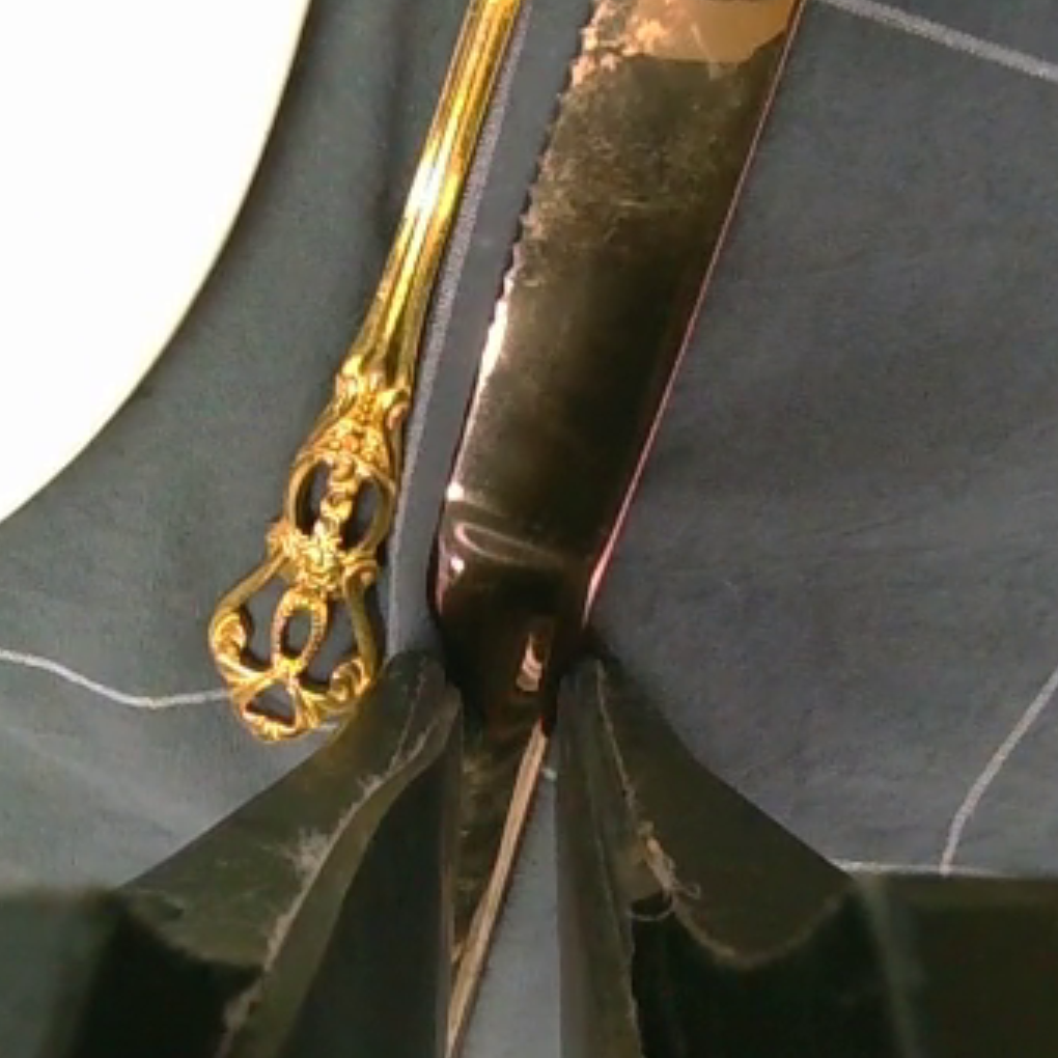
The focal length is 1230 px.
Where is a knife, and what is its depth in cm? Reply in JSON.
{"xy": [686, 42], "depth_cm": 11.1}
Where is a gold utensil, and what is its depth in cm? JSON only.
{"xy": [340, 493], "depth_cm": 14.0}
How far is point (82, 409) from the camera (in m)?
0.125
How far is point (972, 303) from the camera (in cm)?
12.9
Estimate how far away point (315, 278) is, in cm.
12.8
